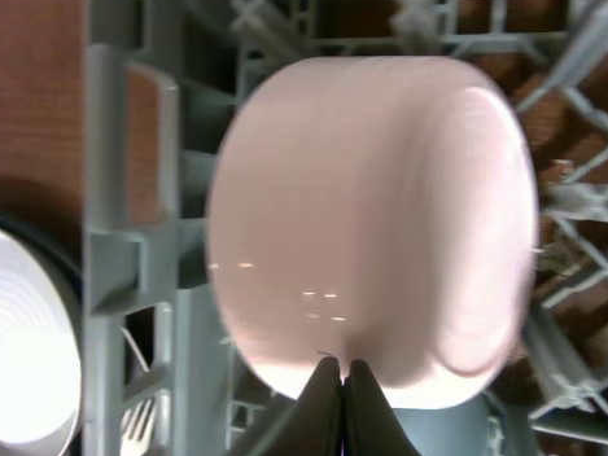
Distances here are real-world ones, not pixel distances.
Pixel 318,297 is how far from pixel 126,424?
Approx. 122 mm.
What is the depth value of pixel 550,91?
Approx. 179 mm.
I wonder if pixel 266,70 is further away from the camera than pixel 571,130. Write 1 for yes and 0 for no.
1
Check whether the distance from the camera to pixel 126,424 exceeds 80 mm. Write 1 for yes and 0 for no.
1
